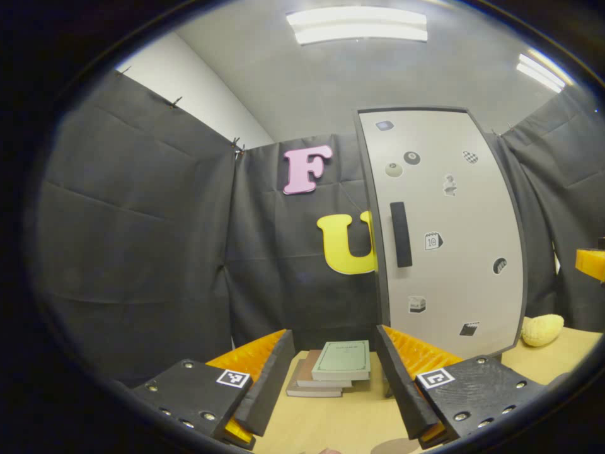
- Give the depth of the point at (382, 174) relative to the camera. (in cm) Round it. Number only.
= 44
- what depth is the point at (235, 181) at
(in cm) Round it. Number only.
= 124
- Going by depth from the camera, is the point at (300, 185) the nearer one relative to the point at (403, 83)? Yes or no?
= yes
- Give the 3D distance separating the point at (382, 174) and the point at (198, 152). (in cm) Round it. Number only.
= 102
